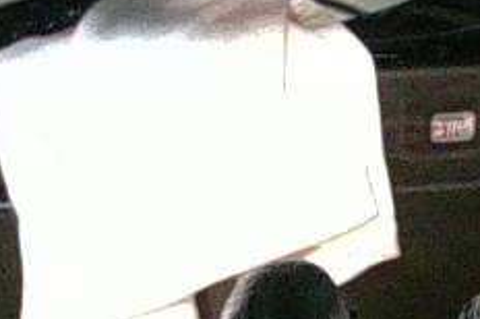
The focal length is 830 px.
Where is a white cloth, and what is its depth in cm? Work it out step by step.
Location: (189, 139)
Opposite edges: (11, 199), (381, 147)
Size in pixels = sqrt((381 - 11)**2 + (199 - 147)**2) = 374 px
Actual size ~ 14.9 cm
Distance = focal length * actual size / size in pixels = 830 * 14.9 / 374 = 33.1 cm
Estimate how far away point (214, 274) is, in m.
0.325
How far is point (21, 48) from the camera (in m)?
0.326
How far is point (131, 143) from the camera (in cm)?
32.0
